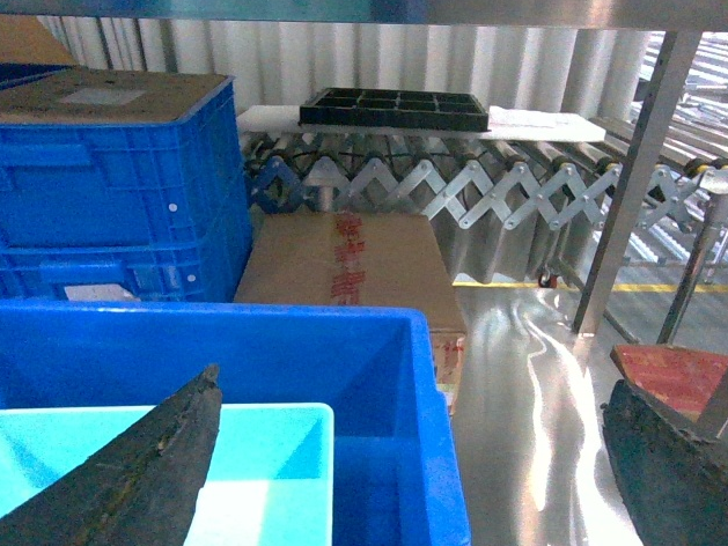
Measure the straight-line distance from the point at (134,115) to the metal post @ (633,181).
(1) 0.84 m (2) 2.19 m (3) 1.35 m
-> (1) 0.84 m
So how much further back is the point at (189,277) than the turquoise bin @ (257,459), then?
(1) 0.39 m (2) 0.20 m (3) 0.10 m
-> (2) 0.20 m
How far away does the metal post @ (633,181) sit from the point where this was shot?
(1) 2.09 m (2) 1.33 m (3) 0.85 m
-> (3) 0.85 m
